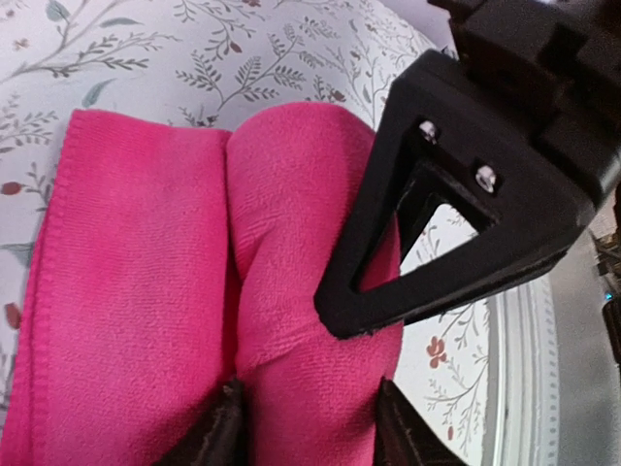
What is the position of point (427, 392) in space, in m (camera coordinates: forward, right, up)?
(0.153, 0.064, -0.087)

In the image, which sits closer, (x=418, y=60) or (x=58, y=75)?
(x=418, y=60)

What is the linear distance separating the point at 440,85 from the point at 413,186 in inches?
1.84

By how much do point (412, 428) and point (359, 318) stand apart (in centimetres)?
3.3

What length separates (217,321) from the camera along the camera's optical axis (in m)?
0.100

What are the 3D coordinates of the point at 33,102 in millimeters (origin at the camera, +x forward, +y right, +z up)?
(107, -125, 57)

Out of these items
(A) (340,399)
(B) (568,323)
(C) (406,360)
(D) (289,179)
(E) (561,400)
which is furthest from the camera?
(B) (568,323)

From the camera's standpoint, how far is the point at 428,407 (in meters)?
0.149

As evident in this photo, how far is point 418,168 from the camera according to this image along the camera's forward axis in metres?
0.104

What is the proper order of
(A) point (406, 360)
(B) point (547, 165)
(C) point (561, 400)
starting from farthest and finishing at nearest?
1. (C) point (561, 400)
2. (A) point (406, 360)
3. (B) point (547, 165)

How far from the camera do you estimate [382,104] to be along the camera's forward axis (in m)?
0.253

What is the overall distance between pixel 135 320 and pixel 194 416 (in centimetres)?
3.4

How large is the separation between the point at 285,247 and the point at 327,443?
0.058 metres

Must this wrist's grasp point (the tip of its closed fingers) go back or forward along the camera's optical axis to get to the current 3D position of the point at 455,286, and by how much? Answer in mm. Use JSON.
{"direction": "back", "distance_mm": 21}

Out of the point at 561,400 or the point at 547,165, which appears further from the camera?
the point at 561,400

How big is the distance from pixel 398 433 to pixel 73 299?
99 millimetres

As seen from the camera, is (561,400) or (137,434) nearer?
(137,434)

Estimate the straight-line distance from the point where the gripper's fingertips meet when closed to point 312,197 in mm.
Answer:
62

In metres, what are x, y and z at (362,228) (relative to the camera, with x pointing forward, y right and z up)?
(0.093, 0.016, 0.000)

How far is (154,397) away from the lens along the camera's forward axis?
80 mm

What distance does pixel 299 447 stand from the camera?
0.248ft

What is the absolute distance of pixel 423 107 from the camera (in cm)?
8.1

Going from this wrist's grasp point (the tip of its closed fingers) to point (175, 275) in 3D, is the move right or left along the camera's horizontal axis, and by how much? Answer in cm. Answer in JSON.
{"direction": "left", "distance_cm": 4.2}

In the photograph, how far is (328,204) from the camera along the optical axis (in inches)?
4.03

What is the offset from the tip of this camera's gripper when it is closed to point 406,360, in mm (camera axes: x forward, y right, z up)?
(61, 50, -16)

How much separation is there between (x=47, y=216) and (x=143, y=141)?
0.158 ft

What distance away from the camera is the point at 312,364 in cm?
8.4
